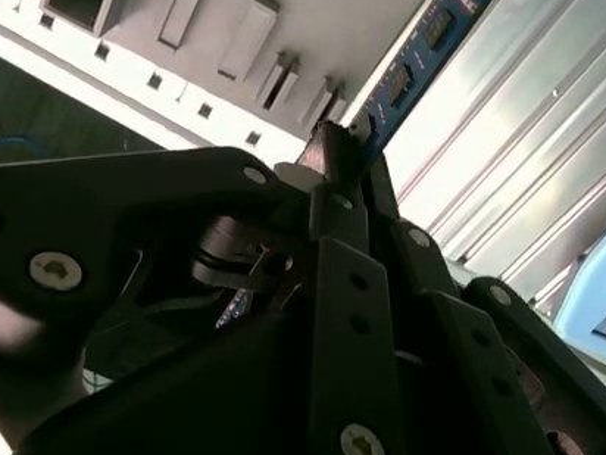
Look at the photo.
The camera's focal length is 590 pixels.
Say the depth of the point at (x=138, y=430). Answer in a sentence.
From the lens, the point at (x=138, y=430) is about 6.4 cm away.
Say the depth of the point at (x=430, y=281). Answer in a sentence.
From the lens, the point at (x=430, y=281) is about 11.8 cm away.
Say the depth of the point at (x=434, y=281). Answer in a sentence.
From the lens, the point at (x=434, y=281) is about 12.0 cm away.
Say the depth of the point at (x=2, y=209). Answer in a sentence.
From the lens, the point at (x=2, y=209) is about 7.8 cm away.
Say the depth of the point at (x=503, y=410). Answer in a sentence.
From the lens, the point at (x=503, y=410) is about 8.4 cm away.
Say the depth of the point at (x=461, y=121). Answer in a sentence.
From the lens, the point at (x=461, y=121) is about 41.1 cm away.
